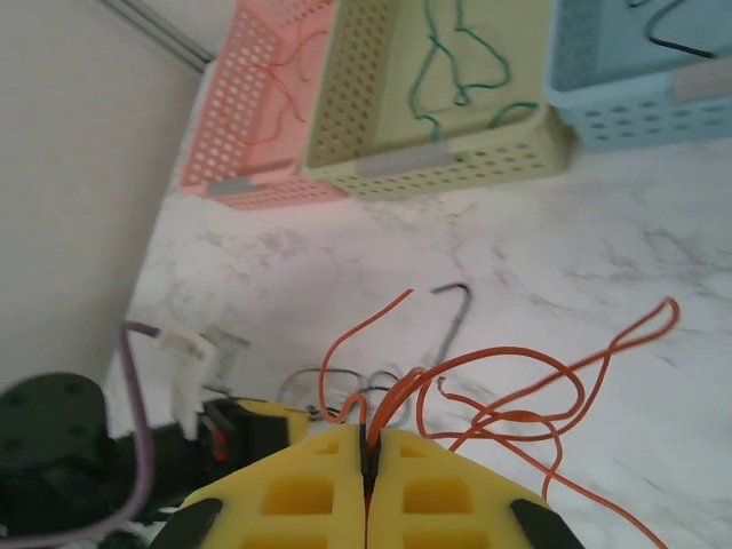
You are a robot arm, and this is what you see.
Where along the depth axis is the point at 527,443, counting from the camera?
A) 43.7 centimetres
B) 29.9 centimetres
B
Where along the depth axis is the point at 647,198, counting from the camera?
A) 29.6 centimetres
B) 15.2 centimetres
A
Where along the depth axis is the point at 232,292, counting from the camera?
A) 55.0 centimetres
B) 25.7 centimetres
A
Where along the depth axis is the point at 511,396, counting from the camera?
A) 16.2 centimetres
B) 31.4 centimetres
B
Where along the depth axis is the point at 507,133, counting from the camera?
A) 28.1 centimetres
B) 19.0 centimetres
A
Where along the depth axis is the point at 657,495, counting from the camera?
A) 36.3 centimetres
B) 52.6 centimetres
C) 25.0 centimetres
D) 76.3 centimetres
C
